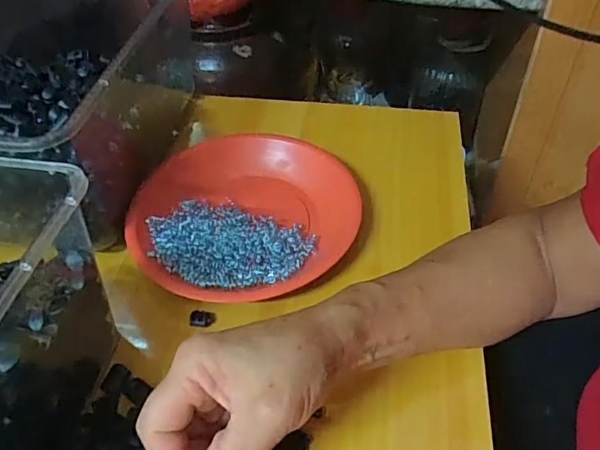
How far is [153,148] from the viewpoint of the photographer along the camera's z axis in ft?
1.713

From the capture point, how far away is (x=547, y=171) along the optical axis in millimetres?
785

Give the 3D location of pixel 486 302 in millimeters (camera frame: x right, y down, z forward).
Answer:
(126, 52, 329)

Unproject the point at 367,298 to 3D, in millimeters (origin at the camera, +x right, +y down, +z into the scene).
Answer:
(40, 43, 289)

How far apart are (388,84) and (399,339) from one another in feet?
3.936

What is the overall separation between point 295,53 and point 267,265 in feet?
3.334

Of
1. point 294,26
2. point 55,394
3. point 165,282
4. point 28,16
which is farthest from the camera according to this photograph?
point 294,26

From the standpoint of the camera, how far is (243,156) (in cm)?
49.8

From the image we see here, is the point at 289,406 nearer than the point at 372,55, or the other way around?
the point at 289,406

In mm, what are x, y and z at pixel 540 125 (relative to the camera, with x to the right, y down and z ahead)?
(361, -150, 730)

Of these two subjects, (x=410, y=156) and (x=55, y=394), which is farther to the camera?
(x=410, y=156)

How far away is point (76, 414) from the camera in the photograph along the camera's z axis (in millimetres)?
339

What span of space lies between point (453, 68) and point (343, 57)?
341 millimetres

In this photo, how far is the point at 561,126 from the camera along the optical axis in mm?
727

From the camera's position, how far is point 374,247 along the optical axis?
1.415 feet

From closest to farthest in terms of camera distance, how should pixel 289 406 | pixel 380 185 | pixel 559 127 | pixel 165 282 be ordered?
pixel 289 406, pixel 165 282, pixel 380 185, pixel 559 127

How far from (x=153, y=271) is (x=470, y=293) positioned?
23.7 centimetres

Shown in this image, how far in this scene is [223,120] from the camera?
1.878ft

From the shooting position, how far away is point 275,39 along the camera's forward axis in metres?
1.204

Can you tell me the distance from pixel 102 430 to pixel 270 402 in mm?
159

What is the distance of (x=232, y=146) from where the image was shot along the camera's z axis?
50.1 cm

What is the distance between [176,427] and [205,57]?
95.7cm

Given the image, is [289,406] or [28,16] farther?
[28,16]
